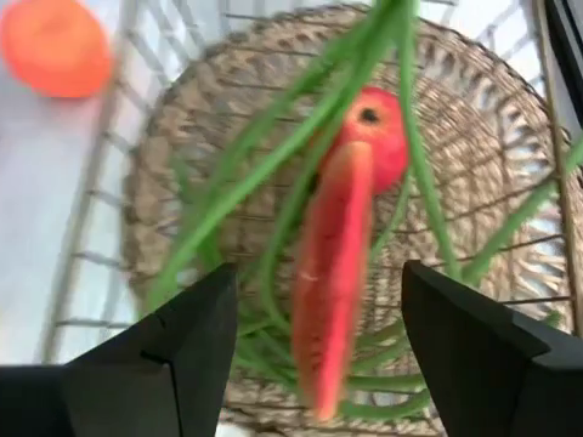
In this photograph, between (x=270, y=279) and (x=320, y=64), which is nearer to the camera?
(x=320, y=64)

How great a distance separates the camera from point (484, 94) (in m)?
0.342

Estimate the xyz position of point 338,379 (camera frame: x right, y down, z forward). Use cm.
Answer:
(2.4, 8.3, 20.4)

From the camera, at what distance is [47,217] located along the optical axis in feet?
0.971

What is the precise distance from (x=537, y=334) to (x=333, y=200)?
0.169 metres

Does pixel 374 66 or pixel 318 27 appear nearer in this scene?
pixel 374 66

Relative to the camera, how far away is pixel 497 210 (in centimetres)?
31.3

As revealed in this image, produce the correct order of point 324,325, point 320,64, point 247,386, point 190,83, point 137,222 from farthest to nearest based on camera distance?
point 190,83 > point 137,222 > point 247,386 > point 320,64 > point 324,325

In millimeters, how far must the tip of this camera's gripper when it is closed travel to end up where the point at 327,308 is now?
105

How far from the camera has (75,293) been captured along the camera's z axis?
0.925 feet

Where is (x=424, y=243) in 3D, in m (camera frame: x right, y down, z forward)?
(0.101, 0.019, 0.301)

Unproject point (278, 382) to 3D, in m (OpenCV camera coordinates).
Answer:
(-0.009, 0.111, 0.268)

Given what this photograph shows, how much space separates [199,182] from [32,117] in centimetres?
15.0

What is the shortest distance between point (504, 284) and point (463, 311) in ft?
0.843

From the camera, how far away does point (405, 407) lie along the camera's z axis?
0.266 meters

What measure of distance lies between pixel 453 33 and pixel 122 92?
29.8 centimetres

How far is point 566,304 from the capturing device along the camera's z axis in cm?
29.4

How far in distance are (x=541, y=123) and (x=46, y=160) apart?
0.409 metres

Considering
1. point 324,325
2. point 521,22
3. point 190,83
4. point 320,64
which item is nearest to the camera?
point 324,325

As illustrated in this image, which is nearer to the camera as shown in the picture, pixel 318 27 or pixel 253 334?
pixel 253 334

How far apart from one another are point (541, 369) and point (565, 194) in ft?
0.537

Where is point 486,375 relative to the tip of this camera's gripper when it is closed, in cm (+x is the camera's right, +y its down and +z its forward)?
(2.4, 1.0, -4.1)

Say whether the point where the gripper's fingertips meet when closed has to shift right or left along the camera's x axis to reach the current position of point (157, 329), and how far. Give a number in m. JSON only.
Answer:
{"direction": "left", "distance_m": 0.033}

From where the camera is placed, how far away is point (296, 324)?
0.721ft

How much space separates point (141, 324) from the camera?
0.232 feet

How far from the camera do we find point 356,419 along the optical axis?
26.5 cm

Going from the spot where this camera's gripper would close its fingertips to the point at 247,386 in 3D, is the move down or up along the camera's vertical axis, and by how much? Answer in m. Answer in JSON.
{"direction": "down", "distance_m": 0.095}
